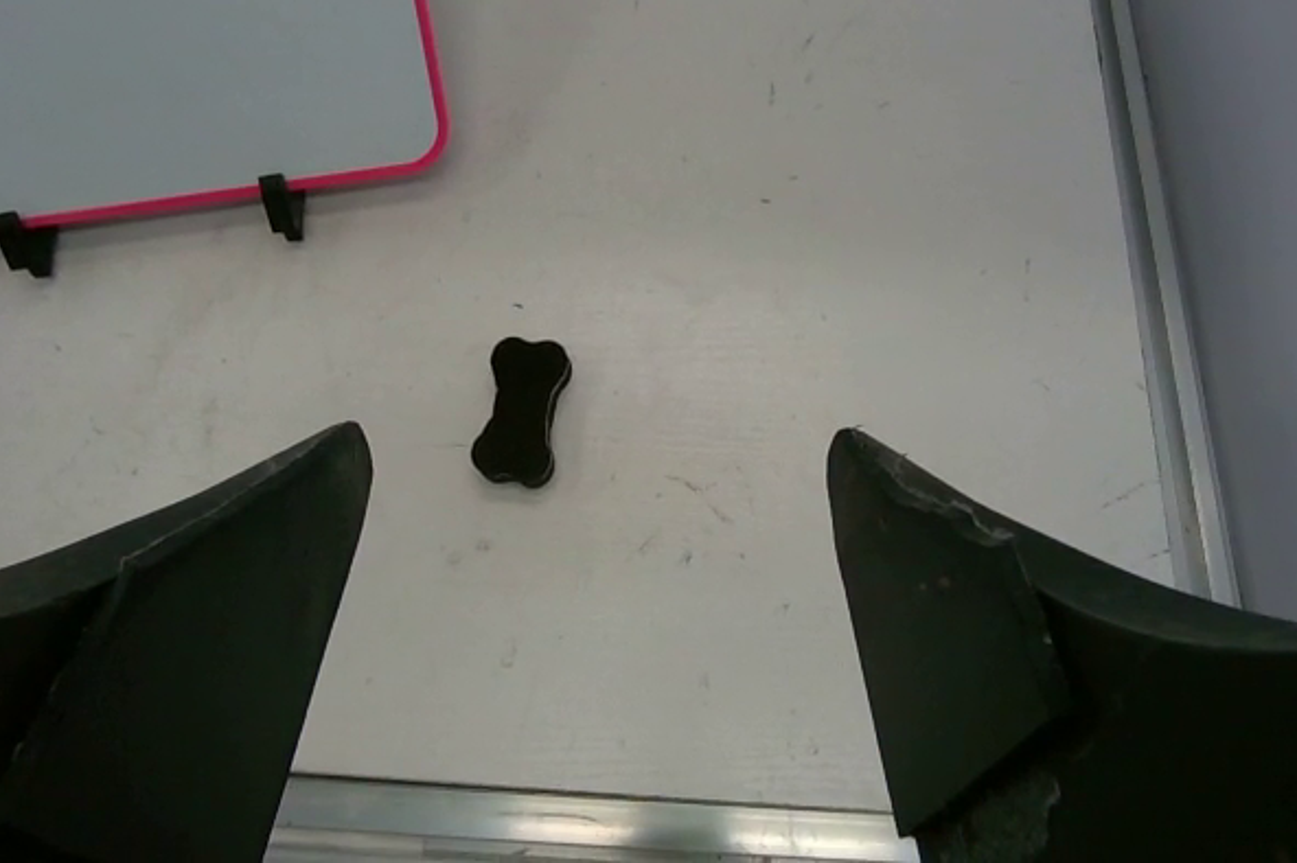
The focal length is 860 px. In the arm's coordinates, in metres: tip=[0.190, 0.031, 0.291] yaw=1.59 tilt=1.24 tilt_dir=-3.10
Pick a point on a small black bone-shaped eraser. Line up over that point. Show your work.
Small black bone-shaped eraser: at (511, 447)
Going straight down, the gripper lands at: (659, 584)
Offset right in the image ≈ -0.072 m
Offset up in the image ≈ 0.062 m
Image right, in the arm's axes = (cos(yaw), sin(yaw)) = (cos(1.59), sin(1.59)) = (-0.019, 1.000)
Image up, in the arm's axes = (-sin(yaw), cos(yaw)) = (-1.000, -0.019)
Move = offset right × image right + offset up × image up = -0.072 × (-0.019, 1.000) + 0.062 × (-1.000, -0.019) = (-0.061, -0.073) m
Goal = tip + move = (0.190, 0.031) + (-0.061, -0.073) = (0.129, -0.042) m
Distance to move = √((-0.061)² + (-0.073)²) = 0.095 m
Lined up to begin with (within 0.02 m)? 0.095 ≥ 0.02, so no
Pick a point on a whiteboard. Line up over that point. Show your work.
Whiteboard: at (180, 7)
Going straight down, the gripper lands at: (659, 584)
Offset right in the image ≈ -0.239 m
Offset up in the image ≈ 0.275 m
Image right, in the arm's axes = (cos(yaw), sin(yaw)) = (cos(1.59), sin(1.59)) = (-0.019, 1.000)
Image up, in the arm's axes = (-sin(yaw), cos(yaw)) = (-1.000, -0.019)
Move = offset right × image right + offset up × image up = -0.239 × (-0.019, 1.000) + 0.275 × (-1.000, -0.019) = (-0.270, -0.244) m
Goal = tip + move = (0.190, 0.031) + (-0.270, -0.244) = (-0.080, -0.213) m
Distance to move = √((-0.270)² + (-0.244)²) = 0.364 m
Lined up to begin with (within 0.02 m)? 0.364 ≥ 0.02, so no
